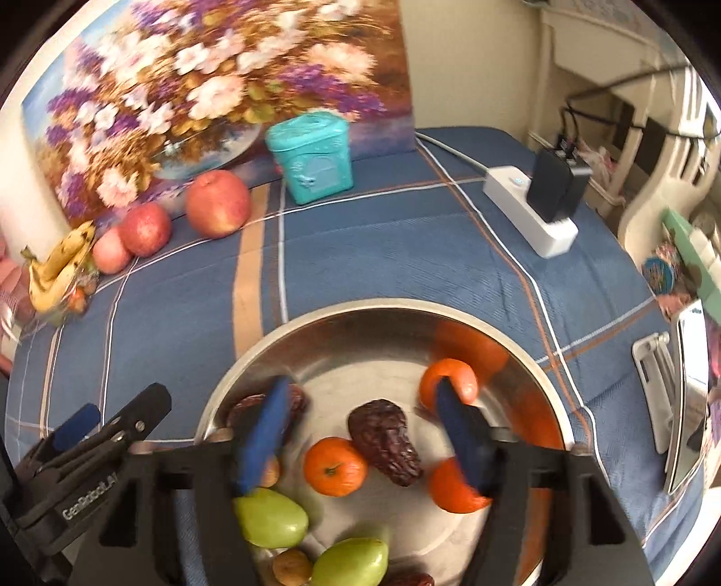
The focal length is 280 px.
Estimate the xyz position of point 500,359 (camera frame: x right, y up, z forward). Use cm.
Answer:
(8.8, -3.1, 15.6)

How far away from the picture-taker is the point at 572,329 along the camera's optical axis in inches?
7.07

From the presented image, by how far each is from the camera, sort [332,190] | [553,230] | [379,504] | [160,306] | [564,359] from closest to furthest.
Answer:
[379,504] → [564,359] → [553,230] → [160,306] → [332,190]

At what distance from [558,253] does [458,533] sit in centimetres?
25.9

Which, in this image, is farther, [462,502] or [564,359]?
[564,359]

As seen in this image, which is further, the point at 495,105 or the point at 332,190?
the point at 495,105

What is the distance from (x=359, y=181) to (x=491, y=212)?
157mm

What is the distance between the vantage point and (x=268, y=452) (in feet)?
0.27

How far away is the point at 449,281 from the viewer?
8.25 inches

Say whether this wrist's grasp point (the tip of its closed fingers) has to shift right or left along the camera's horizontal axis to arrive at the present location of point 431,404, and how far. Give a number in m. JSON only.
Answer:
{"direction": "right", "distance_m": 0.043}

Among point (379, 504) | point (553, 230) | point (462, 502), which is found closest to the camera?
point (462, 502)

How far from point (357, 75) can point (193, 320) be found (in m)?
0.33

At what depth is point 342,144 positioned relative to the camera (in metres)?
0.25

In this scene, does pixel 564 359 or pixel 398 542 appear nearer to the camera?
pixel 398 542

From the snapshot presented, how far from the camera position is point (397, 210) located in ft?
0.88

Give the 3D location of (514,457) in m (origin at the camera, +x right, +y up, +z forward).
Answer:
(0.043, -0.041, 0.060)

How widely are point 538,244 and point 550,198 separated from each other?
0.05m

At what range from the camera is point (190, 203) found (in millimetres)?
246

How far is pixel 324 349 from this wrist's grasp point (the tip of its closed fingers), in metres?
0.06

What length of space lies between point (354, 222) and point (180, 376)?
217mm

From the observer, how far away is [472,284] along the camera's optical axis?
205 mm

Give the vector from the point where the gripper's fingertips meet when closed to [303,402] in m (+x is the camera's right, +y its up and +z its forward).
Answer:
(-0.039, -0.027, 0.050)

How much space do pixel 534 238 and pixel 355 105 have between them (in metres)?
0.26

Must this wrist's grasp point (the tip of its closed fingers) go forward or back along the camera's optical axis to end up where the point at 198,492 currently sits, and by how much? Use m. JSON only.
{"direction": "back", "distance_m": 0.079}

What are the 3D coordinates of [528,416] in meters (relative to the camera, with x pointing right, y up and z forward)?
(0.107, -0.067, 0.142)

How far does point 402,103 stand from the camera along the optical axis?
0.28m

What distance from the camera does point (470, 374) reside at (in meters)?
0.15
